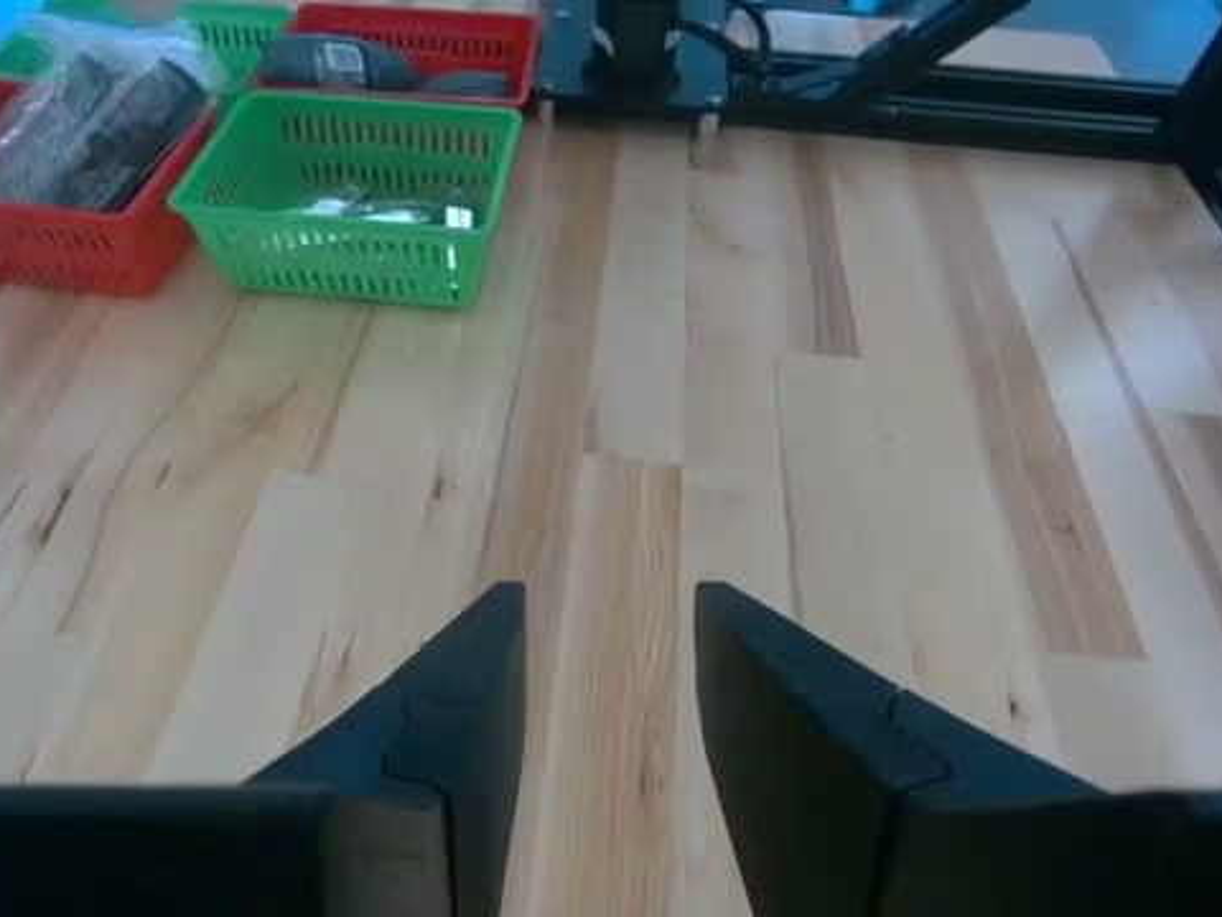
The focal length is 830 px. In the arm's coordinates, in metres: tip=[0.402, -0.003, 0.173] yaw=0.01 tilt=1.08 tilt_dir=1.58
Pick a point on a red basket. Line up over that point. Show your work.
Red basket: pixel (14, 243)
Where the gripper would land: below the image
Error right in the image ≈ -0.269 m
Error up in the image ≈ 0.288 m
Image right, in the arm's axes = (cos(yaw), sin(yaw)) = (cos(0.01), sin(0.01)) = (1.000, 0.010)
Image up, in the arm's axes = (-sin(yaw), cos(yaw)) = (-0.010, 1.000)
Move = error right × image right + error up × image up = -0.269 × (1.000, 0.010) + 0.288 × (-0.010, 1.000) = (-0.272, 0.285) m
New position = tip + move = (0.402, -0.003) + (-0.272, 0.285) = (0.130, 0.282) m
Distance to move = √((-0.272)² + 0.285²) = 0.394 m
Already lined up (within 0.02 m)? 0.394 ≥ 0.02, so no
